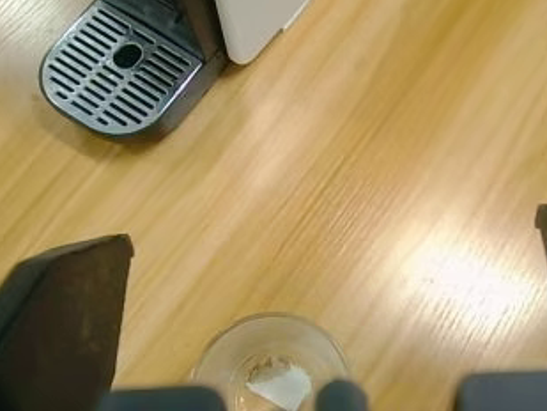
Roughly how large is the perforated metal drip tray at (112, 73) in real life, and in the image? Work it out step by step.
Real size ≈ 8.9 cm
Edge pixels: (56, 44), (185, 111)
Size in pixels = sqrt((185 - 56)^2 + (111 - 44)^2) = 145 px
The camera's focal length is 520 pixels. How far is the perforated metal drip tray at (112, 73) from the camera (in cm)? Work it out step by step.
Distance = focal length * real size / size in pixels = 520 * 8.9 / 145 = 31.9 cm
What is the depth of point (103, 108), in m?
0.316
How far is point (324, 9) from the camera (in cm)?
37.2
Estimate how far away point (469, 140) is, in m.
0.351
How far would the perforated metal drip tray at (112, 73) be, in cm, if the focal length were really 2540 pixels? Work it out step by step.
Distance = focal length * real size / size in pixels = 2540 * 8.9 / 145 = 155.9 cm
